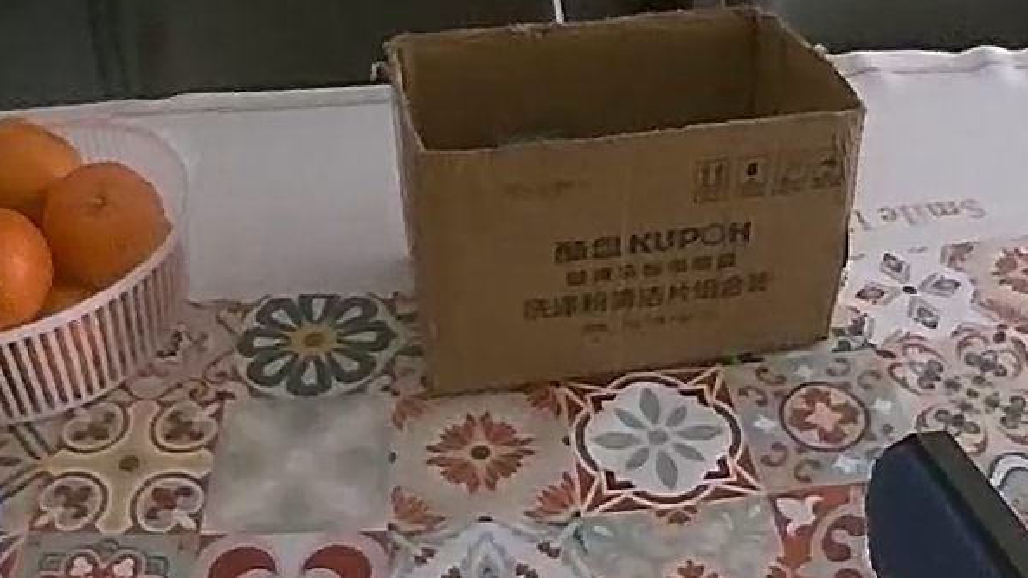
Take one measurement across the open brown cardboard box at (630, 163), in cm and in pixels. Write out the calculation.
Physical size ≈ 21.2 cm
Edges: (618, 15), (647, 371)
Size in the image = √((647 − 618)² + (371 − 15)²) = 357 px
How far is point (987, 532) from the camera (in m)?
0.085
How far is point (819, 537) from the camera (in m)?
0.461
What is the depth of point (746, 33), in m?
0.640
